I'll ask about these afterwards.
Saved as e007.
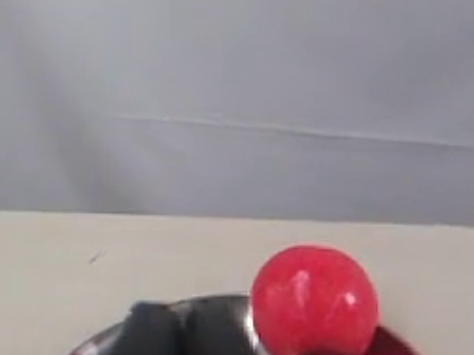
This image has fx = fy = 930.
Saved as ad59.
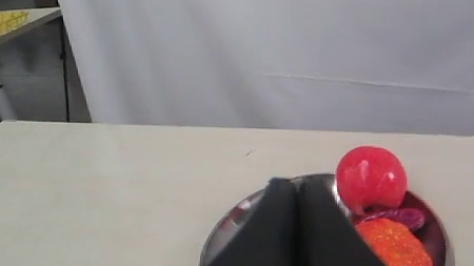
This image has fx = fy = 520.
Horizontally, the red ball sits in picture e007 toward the right.
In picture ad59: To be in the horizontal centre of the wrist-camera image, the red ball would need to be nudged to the left.
